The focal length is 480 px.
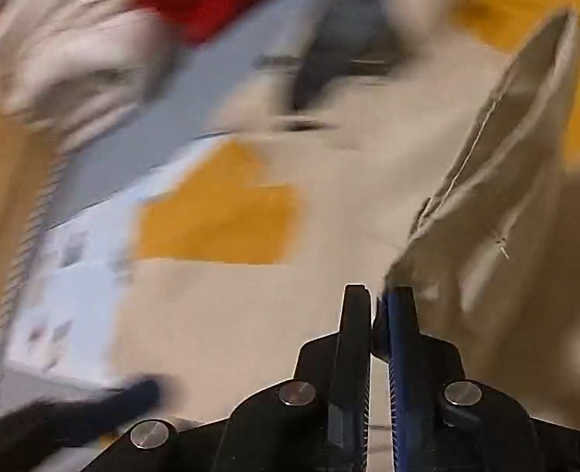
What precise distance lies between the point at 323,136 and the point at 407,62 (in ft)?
0.286

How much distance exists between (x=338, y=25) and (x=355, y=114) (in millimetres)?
88

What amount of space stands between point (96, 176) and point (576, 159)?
3.011 ft

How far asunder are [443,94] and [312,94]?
0.138 m

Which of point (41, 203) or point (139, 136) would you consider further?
point (41, 203)

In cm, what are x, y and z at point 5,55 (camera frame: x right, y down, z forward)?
(-73.6, -41.4, 98.6)

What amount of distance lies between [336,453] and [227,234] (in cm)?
32.1

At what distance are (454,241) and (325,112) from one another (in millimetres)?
283

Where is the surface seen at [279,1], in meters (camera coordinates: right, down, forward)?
(-0.024, -0.340, 0.643)

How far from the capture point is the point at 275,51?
56.4 cm

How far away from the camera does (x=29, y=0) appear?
0.826m

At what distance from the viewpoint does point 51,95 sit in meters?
0.995

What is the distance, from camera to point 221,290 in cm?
35.6

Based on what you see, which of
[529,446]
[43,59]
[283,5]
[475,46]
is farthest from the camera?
[43,59]

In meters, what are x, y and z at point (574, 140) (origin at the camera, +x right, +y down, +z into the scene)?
(0.144, -0.047, 0.210)

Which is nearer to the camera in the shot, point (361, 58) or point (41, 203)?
point (361, 58)

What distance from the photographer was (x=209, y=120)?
0.620 meters

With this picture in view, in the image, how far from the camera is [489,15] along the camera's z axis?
0.311 meters

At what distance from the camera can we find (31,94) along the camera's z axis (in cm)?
100.8

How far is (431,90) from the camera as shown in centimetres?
30.7

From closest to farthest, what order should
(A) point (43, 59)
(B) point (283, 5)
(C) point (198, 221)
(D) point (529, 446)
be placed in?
(D) point (529, 446)
(C) point (198, 221)
(B) point (283, 5)
(A) point (43, 59)

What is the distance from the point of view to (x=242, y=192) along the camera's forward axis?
16.04 inches
